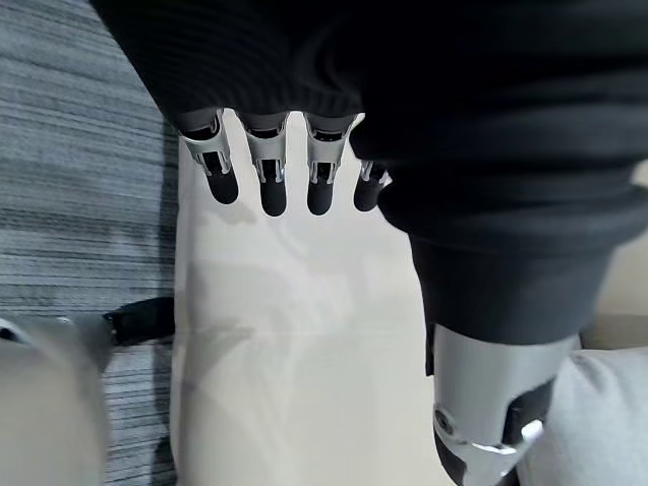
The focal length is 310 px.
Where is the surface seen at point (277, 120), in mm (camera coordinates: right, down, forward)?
(-19, -50, 128)

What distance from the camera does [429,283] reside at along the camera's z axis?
0.219 ft

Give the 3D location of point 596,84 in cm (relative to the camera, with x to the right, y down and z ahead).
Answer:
(3.8, -2.2, 4.3)

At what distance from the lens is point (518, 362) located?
0.197ft

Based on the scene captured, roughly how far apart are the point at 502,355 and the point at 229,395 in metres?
0.20

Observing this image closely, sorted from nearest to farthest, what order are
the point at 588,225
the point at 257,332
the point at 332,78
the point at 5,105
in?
the point at 588,225 → the point at 332,78 → the point at 257,332 → the point at 5,105

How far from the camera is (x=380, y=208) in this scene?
68 mm

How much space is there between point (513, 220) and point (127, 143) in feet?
2.15

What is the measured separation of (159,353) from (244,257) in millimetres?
430

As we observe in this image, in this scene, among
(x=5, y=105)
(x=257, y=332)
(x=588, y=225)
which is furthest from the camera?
(x=5, y=105)

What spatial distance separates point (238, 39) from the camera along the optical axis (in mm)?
68

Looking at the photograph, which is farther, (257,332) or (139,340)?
(139,340)

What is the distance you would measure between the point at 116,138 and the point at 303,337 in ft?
1.76

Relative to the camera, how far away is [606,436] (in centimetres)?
26.1

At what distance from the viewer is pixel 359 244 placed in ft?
0.82

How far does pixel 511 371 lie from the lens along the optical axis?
6.1 cm

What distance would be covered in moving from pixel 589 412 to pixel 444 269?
0.34 m

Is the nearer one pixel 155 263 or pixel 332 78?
pixel 332 78

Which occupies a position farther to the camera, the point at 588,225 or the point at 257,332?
the point at 257,332

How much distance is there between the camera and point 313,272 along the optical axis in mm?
233

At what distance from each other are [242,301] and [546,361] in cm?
19.3

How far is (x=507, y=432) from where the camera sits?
6.9cm

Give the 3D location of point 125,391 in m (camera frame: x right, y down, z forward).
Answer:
(-0.325, 0.245, 0.510)
